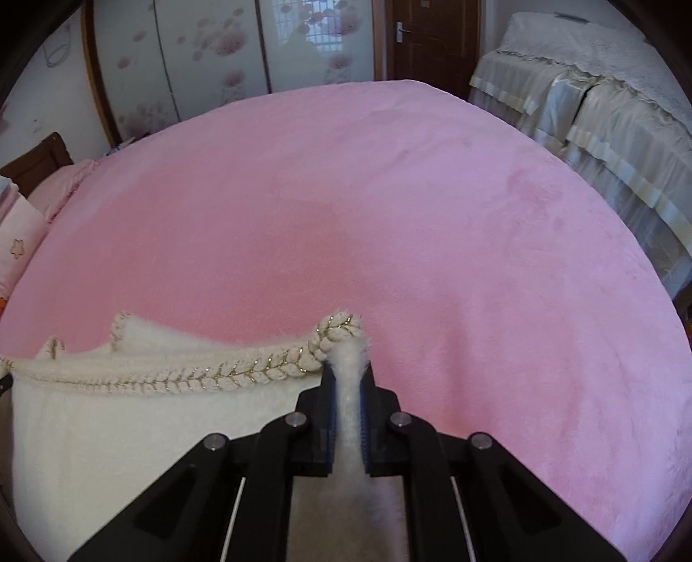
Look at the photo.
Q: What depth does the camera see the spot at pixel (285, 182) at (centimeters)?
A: 30.0
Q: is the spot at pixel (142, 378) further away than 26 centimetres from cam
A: no
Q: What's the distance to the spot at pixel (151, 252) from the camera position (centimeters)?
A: 24.3
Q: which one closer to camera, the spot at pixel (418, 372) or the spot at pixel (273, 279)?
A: spot at pixel (418, 372)
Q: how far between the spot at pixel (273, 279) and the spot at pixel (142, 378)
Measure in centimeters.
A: 12.8
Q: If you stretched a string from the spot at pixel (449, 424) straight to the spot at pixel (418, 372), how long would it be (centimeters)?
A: 3.7
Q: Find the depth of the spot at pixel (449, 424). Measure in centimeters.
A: 12.7
